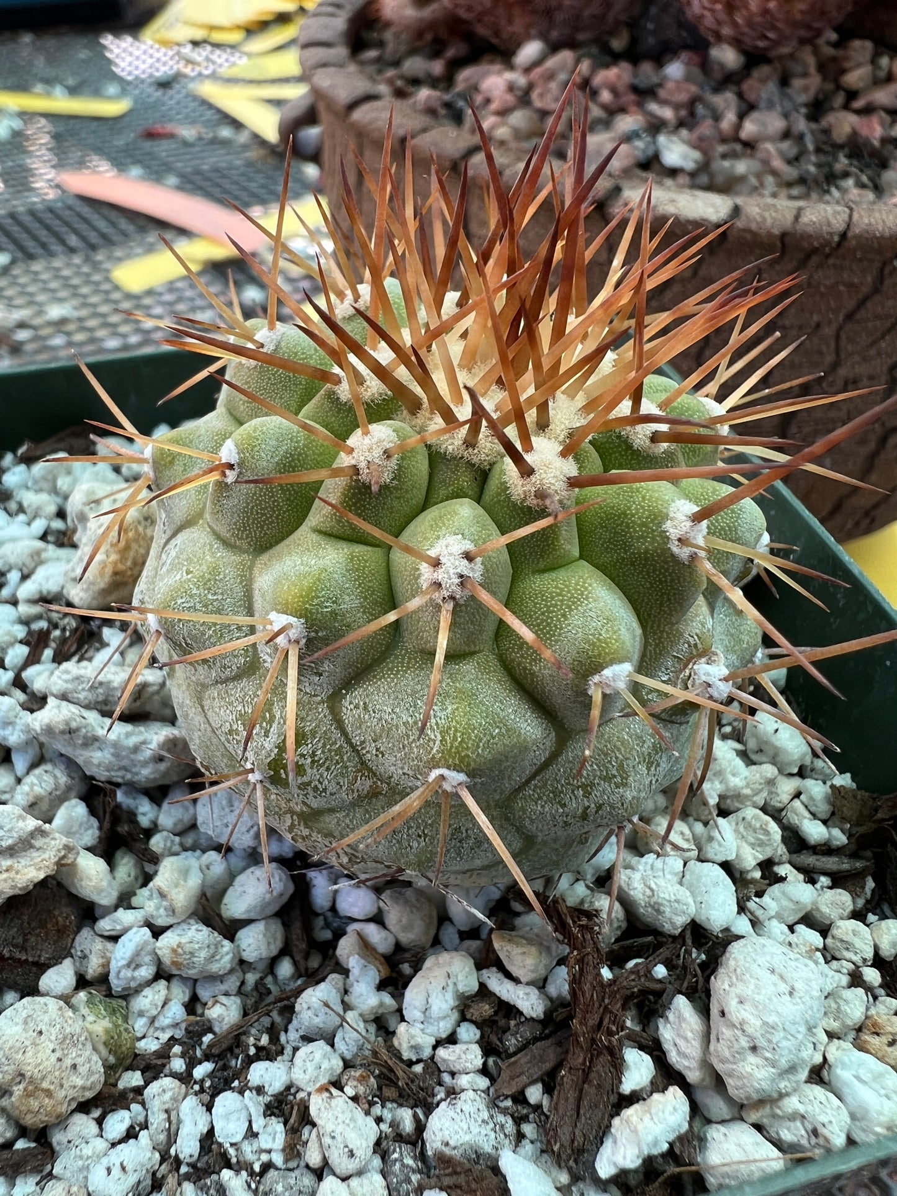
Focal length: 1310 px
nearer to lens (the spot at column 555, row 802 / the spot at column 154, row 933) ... The spot at column 555, row 802
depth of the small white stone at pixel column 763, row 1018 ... 130 millimetres
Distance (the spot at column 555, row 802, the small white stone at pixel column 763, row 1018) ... 32 millimetres
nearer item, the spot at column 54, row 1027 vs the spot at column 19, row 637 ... The spot at column 54, row 1027
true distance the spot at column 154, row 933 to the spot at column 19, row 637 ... 50 millimetres
